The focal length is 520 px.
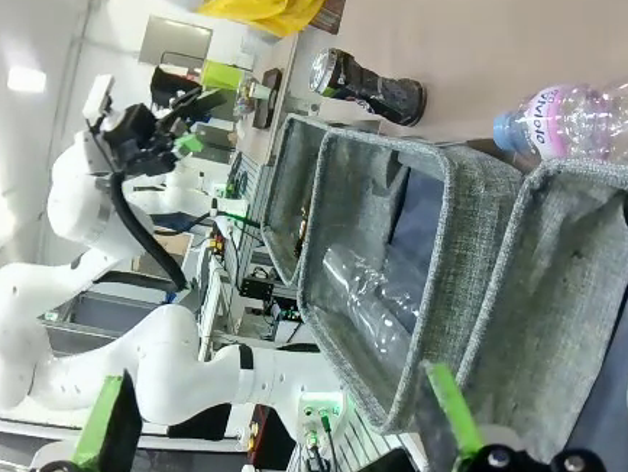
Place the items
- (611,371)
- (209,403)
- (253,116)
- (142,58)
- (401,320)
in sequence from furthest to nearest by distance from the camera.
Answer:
(142,58) → (253,116) → (209,403) → (401,320) → (611,371)

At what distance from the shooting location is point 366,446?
2.824 feet

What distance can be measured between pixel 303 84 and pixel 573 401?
6.916 ft

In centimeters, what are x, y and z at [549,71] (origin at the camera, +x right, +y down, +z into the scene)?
(19.7, -13.5, 39.2)

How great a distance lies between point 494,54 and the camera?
473 millimetres

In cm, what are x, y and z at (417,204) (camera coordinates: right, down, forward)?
(11.4, -3.4, 56.7)

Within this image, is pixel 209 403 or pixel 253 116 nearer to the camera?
pixel 209 403

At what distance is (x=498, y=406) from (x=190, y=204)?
2227 mm

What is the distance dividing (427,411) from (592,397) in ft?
0.746

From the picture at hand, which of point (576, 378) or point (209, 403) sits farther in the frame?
point (209, 403)

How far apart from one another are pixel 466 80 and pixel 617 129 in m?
0.256

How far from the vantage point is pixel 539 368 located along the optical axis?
0.320 metres

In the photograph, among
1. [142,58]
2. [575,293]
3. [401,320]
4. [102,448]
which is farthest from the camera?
[142,58]

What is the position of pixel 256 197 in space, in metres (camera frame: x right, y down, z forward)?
(-0.251, -0.170, 2.303)

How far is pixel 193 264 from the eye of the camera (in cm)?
321.7

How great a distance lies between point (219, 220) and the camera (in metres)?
2.531

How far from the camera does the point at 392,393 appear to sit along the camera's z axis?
0.452 m

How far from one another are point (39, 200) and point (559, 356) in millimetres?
5496

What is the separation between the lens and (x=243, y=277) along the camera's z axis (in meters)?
2.551

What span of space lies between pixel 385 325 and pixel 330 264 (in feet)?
0.355

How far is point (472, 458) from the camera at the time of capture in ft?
0.330

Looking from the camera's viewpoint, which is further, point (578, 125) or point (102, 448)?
point (578, 125)

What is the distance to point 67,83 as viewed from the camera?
5.128m
